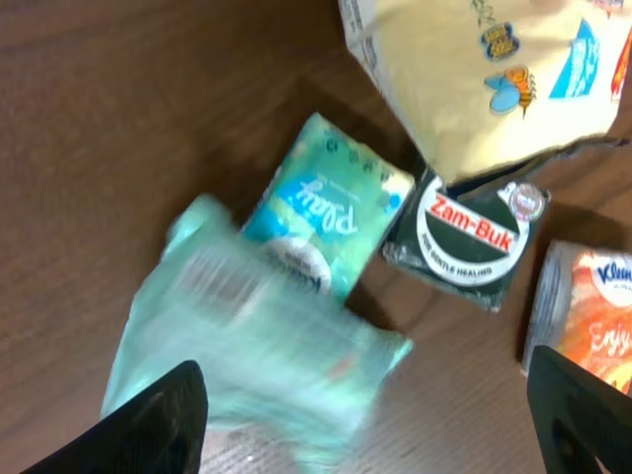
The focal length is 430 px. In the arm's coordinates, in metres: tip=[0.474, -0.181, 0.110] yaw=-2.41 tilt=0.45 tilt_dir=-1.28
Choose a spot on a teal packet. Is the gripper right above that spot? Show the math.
Teal packet: at (339, 191)
Where the gripper would land: (318, 317)
Offset right in the image ≈ 0.009 m
Offset up in the image ≈ 0.050 m
Image right, in the arm's axes = (cos(yaw), sin(yaw)) = (cos(-2.41), sin(-2.41)) = (-0.744, -0.668)
Image up, in the arm's axes = (-sin(yaw), cos(yaw)) = (0.668, -0.744)
Move = offset right × image right + offset up × image up = 0.009 × (-0.744, -0.668) + 0.050 × (0.668, -0.744) = (0.027, -0.043) m
New position = tip + move = (0.474, -0.181) + (0.027, -0.043) = (0.501, -0.224) m
Length of the move = √(0.027² + (-0.043)²) = 0.051 m
Lined up (within 0.02 m)? 0.051 ≥ 0.02, so no
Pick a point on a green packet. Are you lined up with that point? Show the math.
Green packet: at (458, 241)
Where the gripper would land: (318, 317)
Offset right in the image ≈ 0.064 m
Offset up in the image ≈ 0.029 m
Image right, in the arm's axes = (cos(yaw), sin(yaw)) = (cos(-2.41), sin(-2.41)) = (-0.744, -0.668)
Image up, in the arm's axes = (-sin(yaw), cos(yaw)) = (0.668, -0.744)
Move = offset right × image right + offset up × image up = 0.064 × (-0.744, -0.668) + 0.029 × (0.668, -0.744) = (-0.028, -0.064) m
New position = tip + move = (0.474, -0.181) + (-0.028, -0.064) = (0.446, -0.245) m
Length of the move = √((-0.028)² + (-0.064)²) = 0.070 m
Lined up (within 0.02 m)? 0.070 ≥ 0.02, so no
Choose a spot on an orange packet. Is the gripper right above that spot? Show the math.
Orange packet: at (595, 282)
Where the gripper would land: (318, 317)
Offset right in the image ≈ 0.133 m
Offset up in the image ≈ 0.009 m
Image right, in the arm's axes = (cos(yaw), sin(yaw)) = (cos(-2.41), sin(-2.41)) = (-0.744, -0.668)
Image up, in the arm's axes = (-sin(yaw), cos(yaw)) = (0.668, -0.744)
Move = offset right × image right + offset up × image up = 0.133 × (-0.744, -0.668) + 0.009 × (0.668, -0.744) = (-0.093, -0.096) m
New position = tip + move = (0.474, -0.181) + (-0.093, -0.096) = (0.381, -0.277) m
Length of the move = √((-0.093)² + (-0.096)²) = 0.134 m
Lined up (within 0.02 m)? 0.134 ≥ 0.02, so no
